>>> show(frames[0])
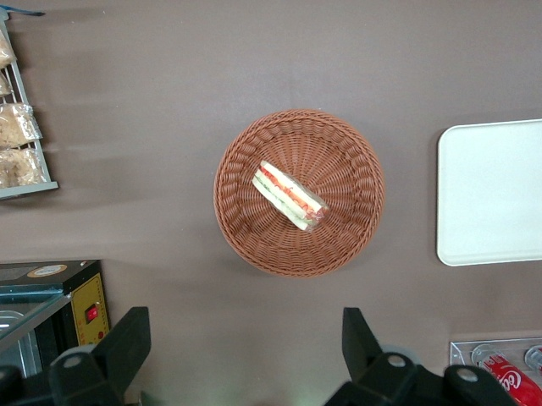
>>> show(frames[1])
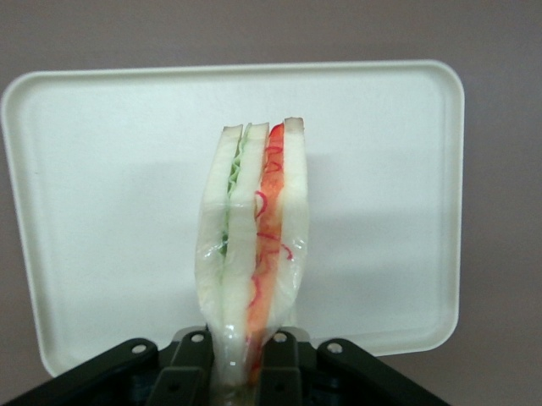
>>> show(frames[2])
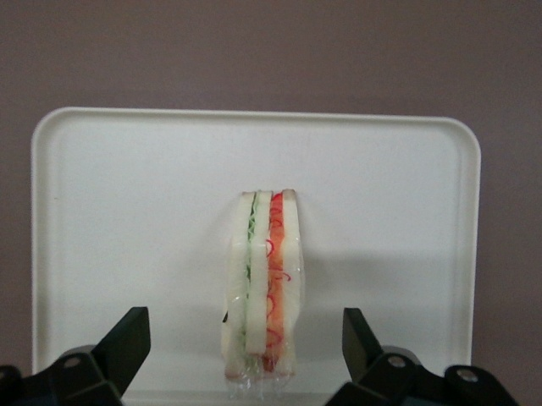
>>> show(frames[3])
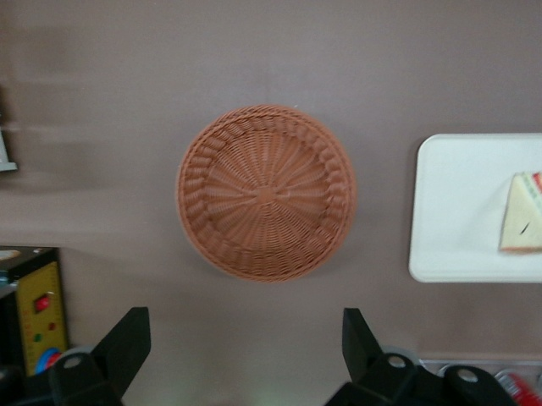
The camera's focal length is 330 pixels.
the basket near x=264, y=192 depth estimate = 57.6 cm
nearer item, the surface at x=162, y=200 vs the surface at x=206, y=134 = the surface at x=206, y=134
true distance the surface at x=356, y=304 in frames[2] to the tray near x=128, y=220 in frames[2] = 21.1 cm
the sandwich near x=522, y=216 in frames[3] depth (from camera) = 58.2 cm
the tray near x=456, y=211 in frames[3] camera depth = 58.5 cm
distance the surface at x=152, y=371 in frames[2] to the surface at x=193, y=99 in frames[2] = 24.0 cm
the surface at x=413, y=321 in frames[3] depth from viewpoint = 63.1 cm
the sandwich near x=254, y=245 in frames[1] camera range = 12.7 cm
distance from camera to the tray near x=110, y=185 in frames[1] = 27.7 cm
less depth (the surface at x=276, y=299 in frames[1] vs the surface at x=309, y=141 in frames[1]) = the surface at x=276, y=299 in frames[1]
